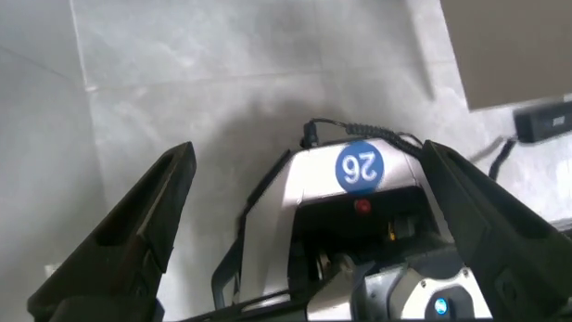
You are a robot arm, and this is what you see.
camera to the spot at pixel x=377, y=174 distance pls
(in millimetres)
Its depth is about 546 mm.
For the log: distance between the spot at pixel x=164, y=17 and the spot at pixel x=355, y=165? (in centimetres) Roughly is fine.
I'd say 53 cm.
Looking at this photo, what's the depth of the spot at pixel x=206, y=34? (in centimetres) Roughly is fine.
The camera is 70 cm from the spot at pixel x=206, y=34.
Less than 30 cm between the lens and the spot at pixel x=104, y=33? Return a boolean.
false
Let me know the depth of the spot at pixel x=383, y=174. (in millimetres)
550 mm or so.
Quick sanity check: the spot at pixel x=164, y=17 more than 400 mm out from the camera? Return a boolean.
true
